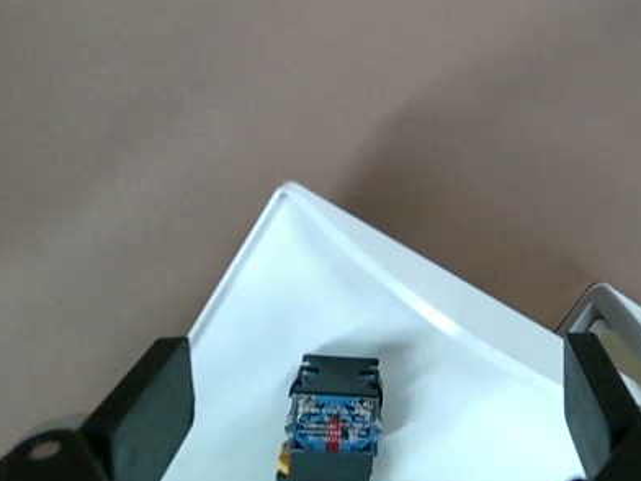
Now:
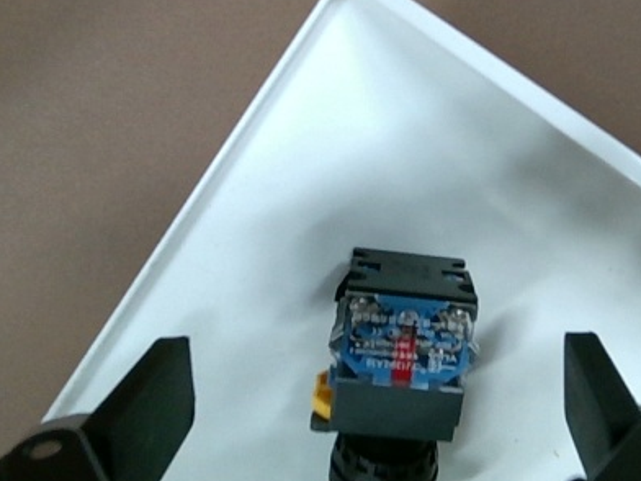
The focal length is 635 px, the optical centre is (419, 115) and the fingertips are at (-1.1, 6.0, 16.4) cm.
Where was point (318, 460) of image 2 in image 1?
out of view
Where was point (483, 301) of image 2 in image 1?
[388, 391]
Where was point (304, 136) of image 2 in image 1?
[266, 286]
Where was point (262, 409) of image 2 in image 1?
[247, 466]
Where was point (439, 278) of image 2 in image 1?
[356, 379]
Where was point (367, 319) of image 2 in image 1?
[307, 410]
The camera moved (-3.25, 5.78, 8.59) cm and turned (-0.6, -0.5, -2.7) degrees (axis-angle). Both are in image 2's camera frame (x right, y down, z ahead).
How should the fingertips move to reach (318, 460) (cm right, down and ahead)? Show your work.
Same point in image 1: out of view, so can't triangulate
Depth ≈ 19.2 cm
Right of the camera = (x - centre x) * depth / focal length = (318 - 419) * 19.2 / 635 = -3.1 cm
Down from the camera = (y - centre y) * depth / focal length = (460 - 115) * 19.2 / 635 = 10.4 cm
Offset = (right, down, depth) - fingertips = (-3.1, 10.4, 19.2) - (-1.1, 6.0, 16.4) = (-2.0, 4.4, 2.8) cm
If I closed now, would that point be between the fingertips? no
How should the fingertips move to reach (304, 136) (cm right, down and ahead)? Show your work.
Same point in image 1: (266, 286)
Lens distortion: small
Without the rotation = (266, 286) rotated by (0.6, 0.5, 2.7) degrees = (265, 271)
Parallax in y = 271 - 136 = 135 px
Pixels from centre = 271 - 115 = 156 px
Depth = (focal length * move down - pixels from centre * move ahead) / parallax = (635 * 5.78 - 156 * 8.59) / 135 = (3670.3 - 1340.04) / 135 = 2330.26 / 135 = 17.3 cm
Right of the camera = (x - centre x) * depth / focal length = (304 - 419) * 17.3 / 635 = -3.1 cm
Down from the camera = (y - centre y) * depth / focal length = (136 - 115) * 17.3 / 635 = 0.6 cm
Offset = (right, down, depth) - fingertips = (-3.1, 0.6, 17.3) - (-1.1, 6.0, 16.4) = (-2.0, -5.4, 0.9) cm
If I closed now, would that point be between the fingertips? no
